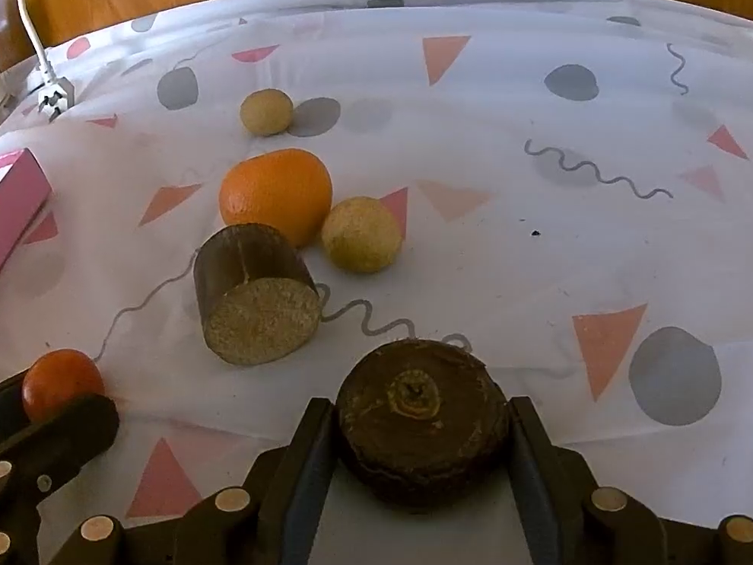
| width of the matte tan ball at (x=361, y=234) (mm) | 27 |
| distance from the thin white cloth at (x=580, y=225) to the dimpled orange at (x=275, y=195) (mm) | 109 |
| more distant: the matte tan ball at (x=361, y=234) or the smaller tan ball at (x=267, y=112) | smaller tan ball |
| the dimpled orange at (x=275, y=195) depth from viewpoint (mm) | 147 |
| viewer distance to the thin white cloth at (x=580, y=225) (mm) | 166 |
